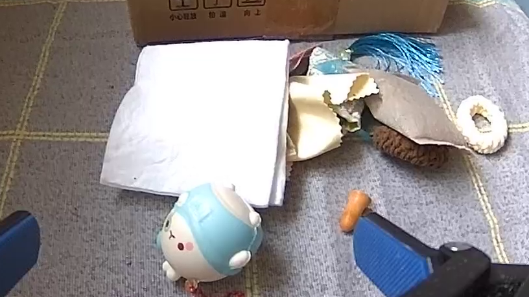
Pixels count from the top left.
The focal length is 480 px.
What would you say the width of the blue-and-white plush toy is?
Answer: About 2.0 inches.
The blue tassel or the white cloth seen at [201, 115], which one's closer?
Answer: The white cloth.
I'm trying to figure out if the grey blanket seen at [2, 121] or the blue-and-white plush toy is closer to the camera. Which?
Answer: The blue-and-white plush toy.
